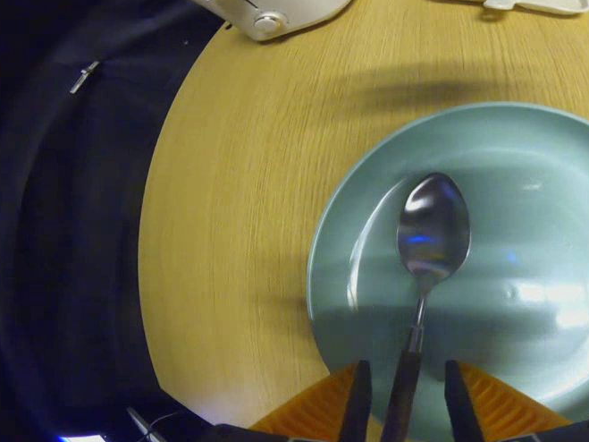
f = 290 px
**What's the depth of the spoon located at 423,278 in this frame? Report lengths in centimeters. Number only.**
13.9

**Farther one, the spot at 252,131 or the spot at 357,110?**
spot at 252,131

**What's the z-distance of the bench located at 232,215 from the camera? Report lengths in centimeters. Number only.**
26.1

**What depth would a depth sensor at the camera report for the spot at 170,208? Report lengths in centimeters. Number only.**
34.5

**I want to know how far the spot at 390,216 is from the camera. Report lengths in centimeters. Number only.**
16.0

